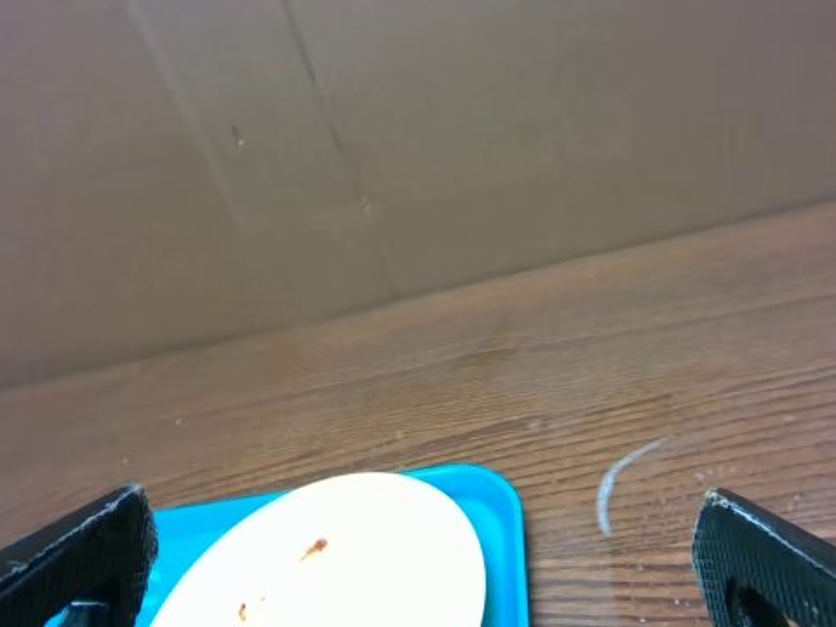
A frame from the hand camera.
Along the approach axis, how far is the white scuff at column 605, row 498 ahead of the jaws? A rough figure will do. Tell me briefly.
About 171 mm along the axis.
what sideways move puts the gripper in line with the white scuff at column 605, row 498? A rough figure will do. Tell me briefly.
101 mm right, more or less.
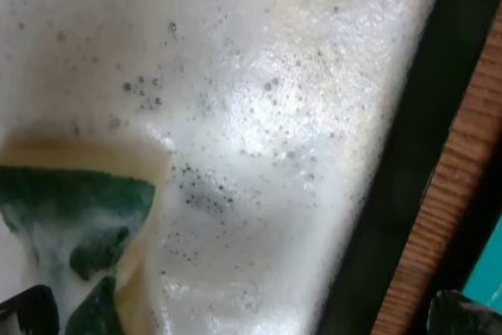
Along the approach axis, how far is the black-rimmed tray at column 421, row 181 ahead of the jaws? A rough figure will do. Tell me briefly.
About 44 mm along the axis.
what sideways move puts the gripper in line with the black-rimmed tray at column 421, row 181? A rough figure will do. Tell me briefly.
61 mm right, more or less.
